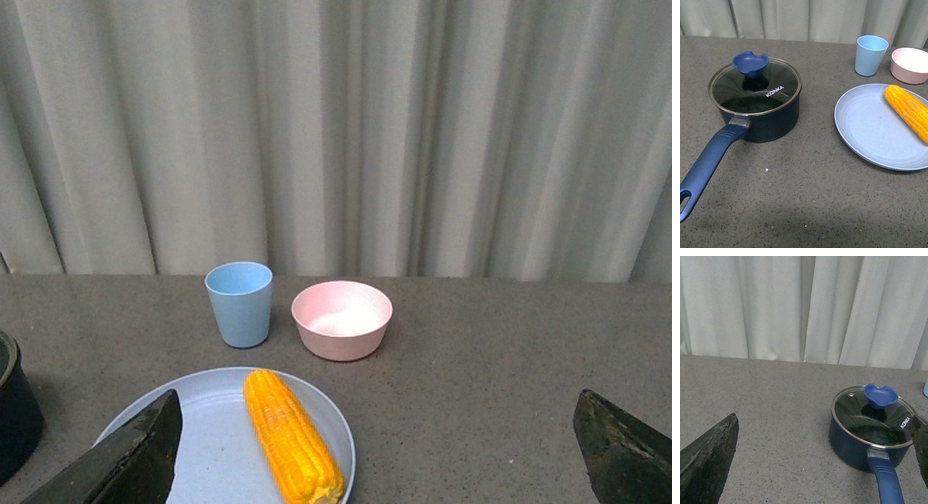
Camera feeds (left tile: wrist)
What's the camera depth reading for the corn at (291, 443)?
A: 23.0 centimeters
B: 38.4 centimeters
B: 38.4 centimeters
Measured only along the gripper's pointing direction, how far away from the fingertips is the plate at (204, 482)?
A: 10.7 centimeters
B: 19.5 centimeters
B: 19.5 centimeters
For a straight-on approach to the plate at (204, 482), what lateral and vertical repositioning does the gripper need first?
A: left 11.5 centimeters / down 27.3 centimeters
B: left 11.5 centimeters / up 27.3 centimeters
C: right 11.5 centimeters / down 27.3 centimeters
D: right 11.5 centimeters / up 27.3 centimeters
A: left 11.5 centimeters / down 27.3 centimeters
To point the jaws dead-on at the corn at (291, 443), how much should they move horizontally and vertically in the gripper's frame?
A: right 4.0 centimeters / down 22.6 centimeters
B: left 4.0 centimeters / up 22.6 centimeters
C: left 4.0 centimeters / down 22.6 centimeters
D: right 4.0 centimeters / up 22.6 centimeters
C: left 4.0 centimeters / down 22.6 centimeters
